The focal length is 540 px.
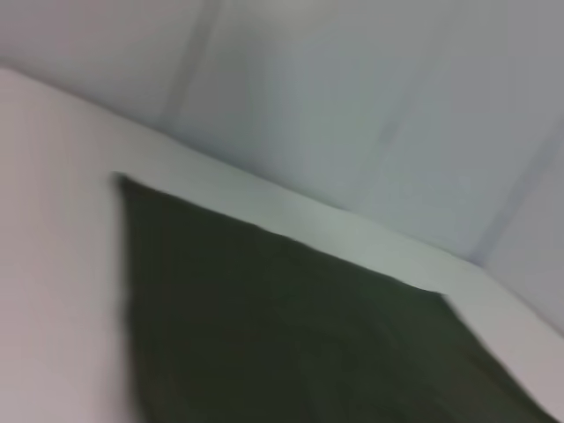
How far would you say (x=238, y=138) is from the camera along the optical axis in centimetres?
96.0

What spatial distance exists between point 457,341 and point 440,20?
1.928 feet

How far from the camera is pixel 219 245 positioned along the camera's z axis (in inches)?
23.64

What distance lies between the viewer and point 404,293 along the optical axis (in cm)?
78.0

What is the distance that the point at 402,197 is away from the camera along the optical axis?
112.7 centimetres

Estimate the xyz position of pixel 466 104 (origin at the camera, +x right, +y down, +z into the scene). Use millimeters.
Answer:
(379, -221, 1079)

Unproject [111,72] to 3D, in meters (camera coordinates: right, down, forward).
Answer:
(-0.260, -0.225, 0.854)

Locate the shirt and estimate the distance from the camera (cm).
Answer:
(291, 336), 49.3 cm

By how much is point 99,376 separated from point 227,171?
2.012ft

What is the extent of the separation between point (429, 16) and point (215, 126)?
0.43m

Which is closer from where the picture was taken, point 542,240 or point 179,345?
point 179,345

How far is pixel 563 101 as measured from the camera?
116.5 centimetres

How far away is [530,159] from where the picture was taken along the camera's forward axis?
3.905 ft

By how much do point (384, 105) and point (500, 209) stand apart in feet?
1.35

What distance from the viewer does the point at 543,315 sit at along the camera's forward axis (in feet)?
3.54

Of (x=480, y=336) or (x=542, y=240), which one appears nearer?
(x=480, y=336)

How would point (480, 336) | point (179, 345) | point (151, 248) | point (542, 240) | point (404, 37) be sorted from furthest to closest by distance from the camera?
point (542, 240) > point (404, 37) > point (480, 336) > point (151, 248) > point (179, 345)

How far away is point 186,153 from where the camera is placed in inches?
34.78
